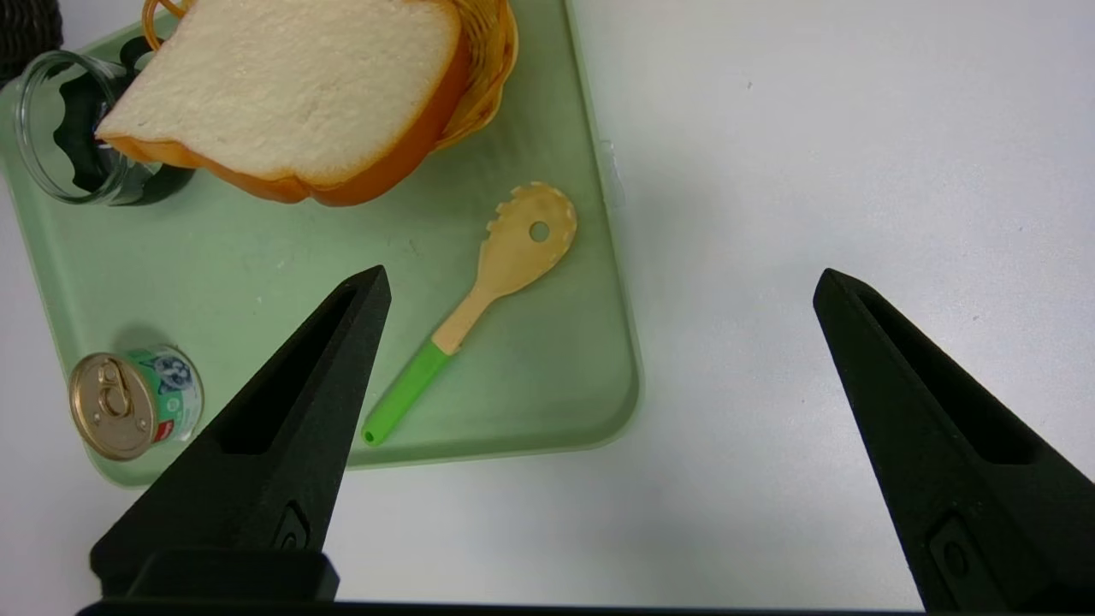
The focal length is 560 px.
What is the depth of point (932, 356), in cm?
8.9
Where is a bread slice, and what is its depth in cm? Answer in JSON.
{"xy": [294, 95], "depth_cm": 21.4}
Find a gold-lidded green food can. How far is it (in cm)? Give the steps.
Location: (134, 387)
Opposite edges: (130, 350), (143, 453)
Span in the image = √((143 - 130)² + (453 - 350)²) = 104 px
Real span ≈ 6.0 cm
Distance from the camera = focal length × real span / span in the image = 560 × 6.0 / 104 = 32.3 cm
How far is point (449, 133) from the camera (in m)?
0.219
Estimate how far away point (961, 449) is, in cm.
7.3
